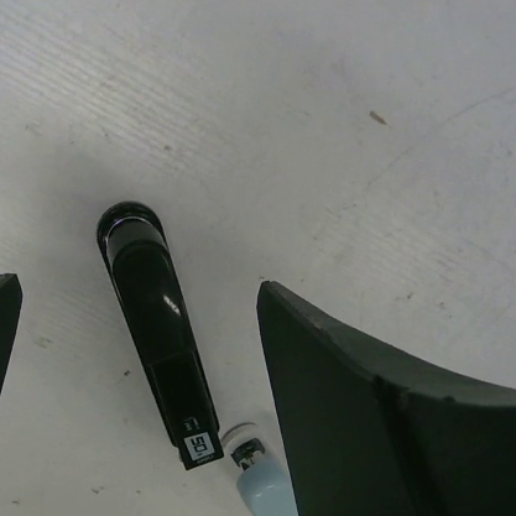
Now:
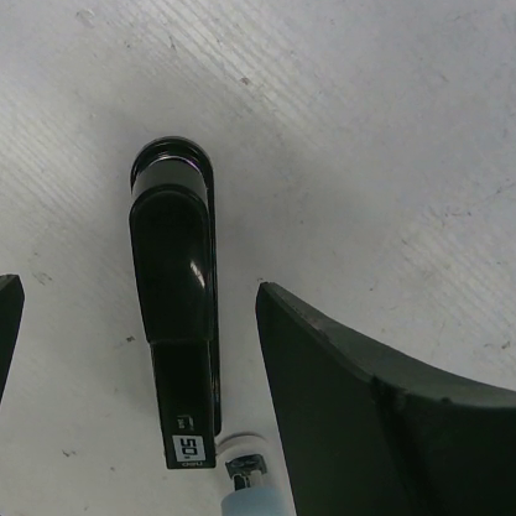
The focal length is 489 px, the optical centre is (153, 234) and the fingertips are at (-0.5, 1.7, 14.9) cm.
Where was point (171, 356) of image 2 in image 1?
[166, 372]
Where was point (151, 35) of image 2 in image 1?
[88, 130]
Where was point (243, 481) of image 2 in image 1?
[248, 464]
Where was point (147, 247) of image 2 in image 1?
[129, 291]
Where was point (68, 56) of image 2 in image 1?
[26, 160]
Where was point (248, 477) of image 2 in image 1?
[251, 459]
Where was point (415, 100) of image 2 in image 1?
[292, 134]
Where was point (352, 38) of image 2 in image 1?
[236, 101]
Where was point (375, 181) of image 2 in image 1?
[281, 198]
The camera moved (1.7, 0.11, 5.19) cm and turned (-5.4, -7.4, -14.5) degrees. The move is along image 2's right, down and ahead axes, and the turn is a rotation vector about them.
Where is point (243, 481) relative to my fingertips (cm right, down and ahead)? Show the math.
Same point in image 1: (248, 464)
Lens distortion: small
Without the rotation = (248, 464) rotated by (5.4, 7.4, 14.5) degrees = (255, 439)
Parallax in y = 439 - 481 = -42 px
Pixels from centre = 439 - 234 = 205 px
Depth = (focal length × move down - pixels from centre × move ahead) / parallax = (489 × 0.11 - 205 × 5.19) / (-42) = (53.79 - 1063.95) / (-42) = -1010.16 / (-42) = 24.1 cm
Right of the camera ≈ 4.5 cm
Down from the camera ≈ 12.4 cm
Offset = (right, down, depth) - fingertips = (4.5, 12.4, 24.1) - (-0.5, 1.7, 14.9) = (5.0, 10.7, 9.2) cm
Between the fingers? no
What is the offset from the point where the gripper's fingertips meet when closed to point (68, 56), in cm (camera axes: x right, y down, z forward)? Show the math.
Same point in image 1: (26, 160)
Lens distortion: small
Without the rotation = (26, 160) rotated by (5.4, 7.4, 14.5) degrees = (117, 93)
Parallax in x = 117 - 68 = 49 px
Pixels from centre = 117 - 153 = -36 px
Depth = (focal length × move right - pixels from centre × move ahead) / parallax = (489 × 1.7 - (-36) × 5.19) / 49 = (831.3 - (-186.84)) / 49 = 1018.14 / 49 = 20.8 cm
Right of the camera = (x - centre x) × depth / focal length = (68 - 153) × 20.8 / 489 = -3.6 cm
Down from the camera = (y - centre y) × depth / focal length = (56 - 234) × 20.8 / 489 = -7.6 cm
Offset = (right, down, depth) - fingertips = (-3.6, -7.6, 20.8) - (-0.5, 1.7, 14.9) = (-3.1, -9.3, 5.9) cm
Between the fingers? no
